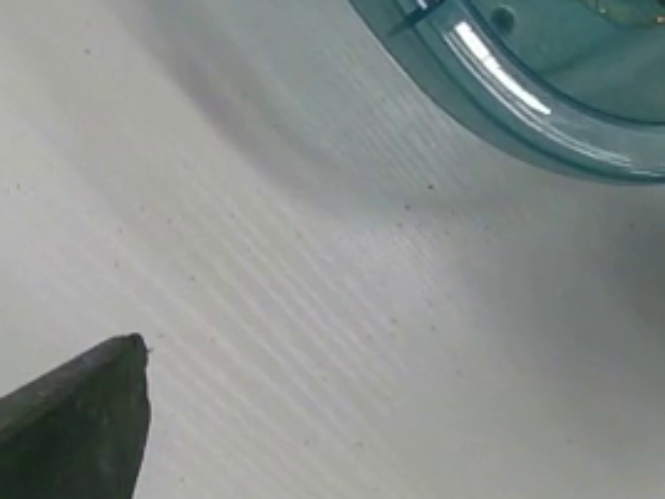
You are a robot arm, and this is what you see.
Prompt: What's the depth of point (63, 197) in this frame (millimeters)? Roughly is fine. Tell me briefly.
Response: I'd estimate 280 millimetres.

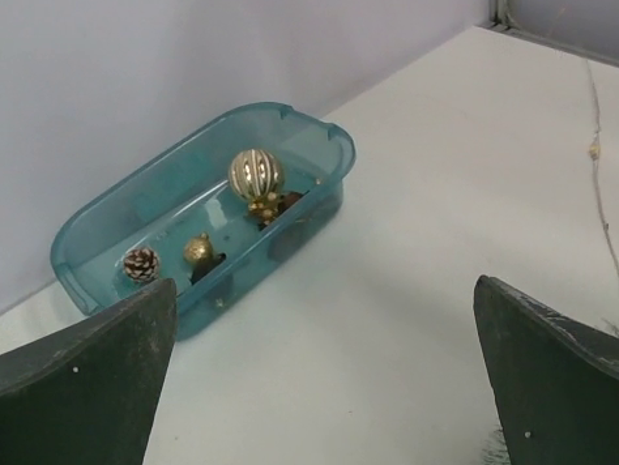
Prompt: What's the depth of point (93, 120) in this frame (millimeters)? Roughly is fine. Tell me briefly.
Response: I'd estimate 648 millimetres.

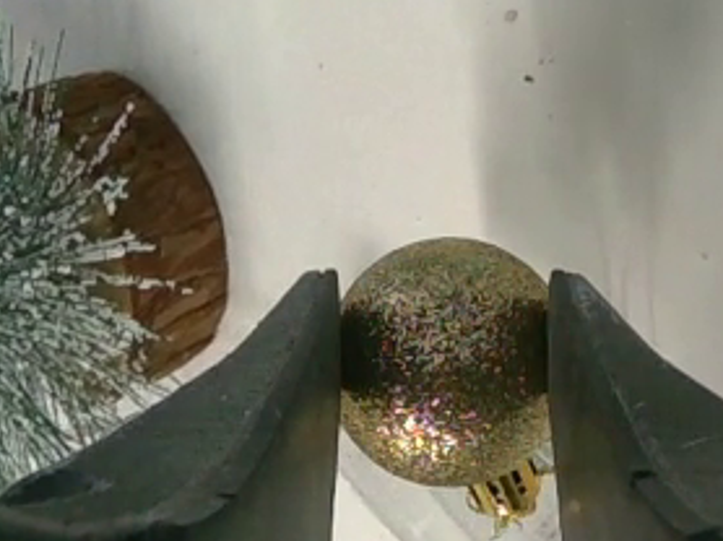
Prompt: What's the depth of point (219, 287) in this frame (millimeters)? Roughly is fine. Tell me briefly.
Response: I'd estimate 281 millimetres.

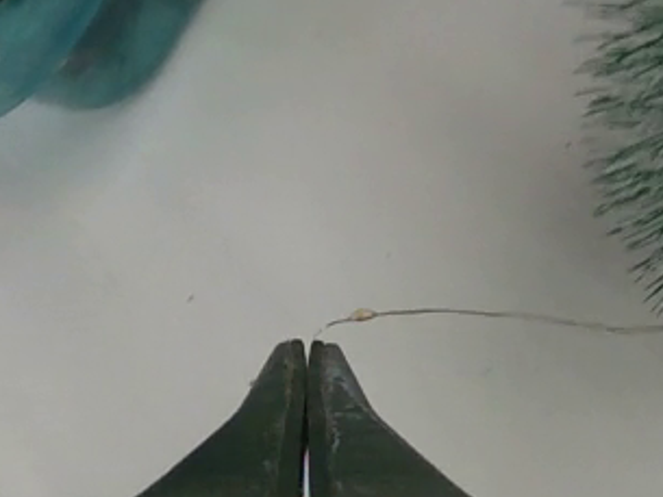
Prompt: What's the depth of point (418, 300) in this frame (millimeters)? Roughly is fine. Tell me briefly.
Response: I'd estimate 327 millimetres.

